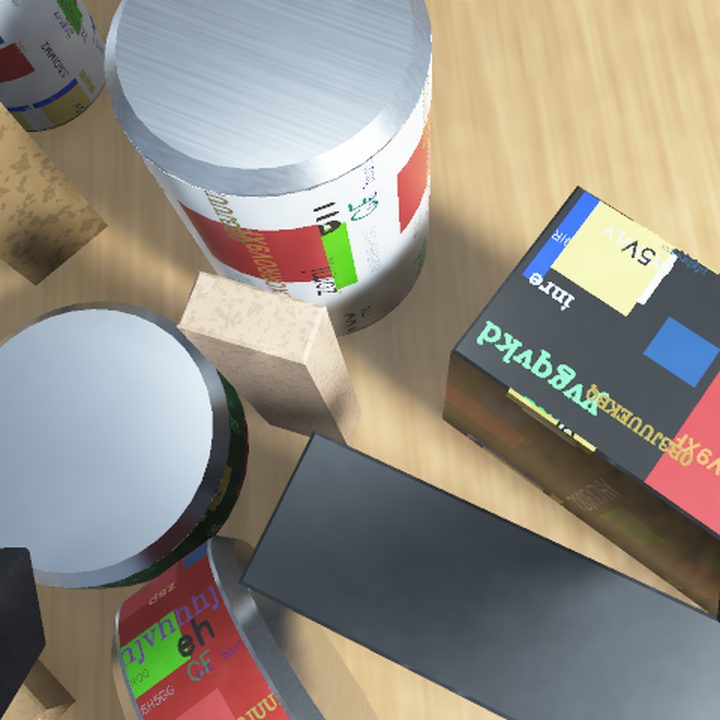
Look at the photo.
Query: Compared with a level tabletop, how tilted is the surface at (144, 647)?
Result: ~38 degrees
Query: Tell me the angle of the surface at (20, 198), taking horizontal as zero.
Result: ~90 degrees
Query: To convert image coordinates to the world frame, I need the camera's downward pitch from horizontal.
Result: ~74 degrees
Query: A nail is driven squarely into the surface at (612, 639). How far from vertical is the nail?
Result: ~0 degrees
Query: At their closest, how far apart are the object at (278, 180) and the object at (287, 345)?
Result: ~0.018 meters
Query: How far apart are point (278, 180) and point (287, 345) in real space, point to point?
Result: ~0.036 meters
